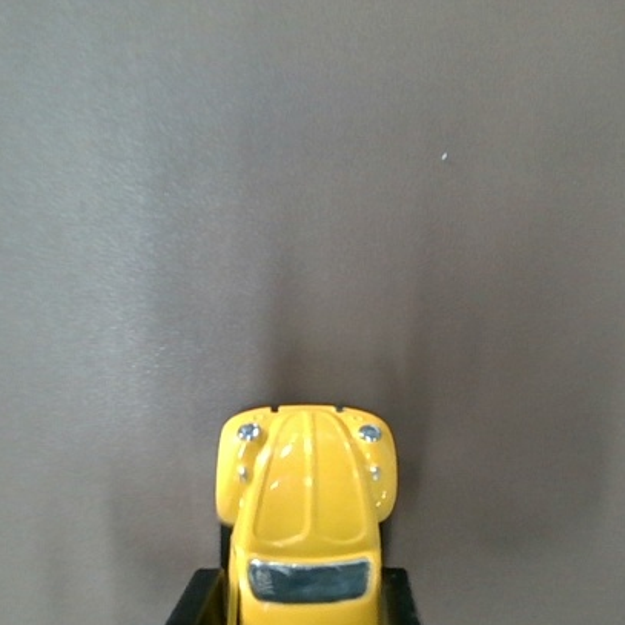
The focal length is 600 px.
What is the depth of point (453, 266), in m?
0.165
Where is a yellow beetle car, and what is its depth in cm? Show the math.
Position in the image: (306, 475)
Edges: (228, 571), (380, 571)
Size in pixels = 380 − 228 = 152 px
Actual size ≈ 3.6 cm
Distance from the camera = focal length × actual size / size in pixels = 600 × 3.6 / 152 = 14.2 cm
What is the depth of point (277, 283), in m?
0.161
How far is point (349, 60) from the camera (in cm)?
15.4
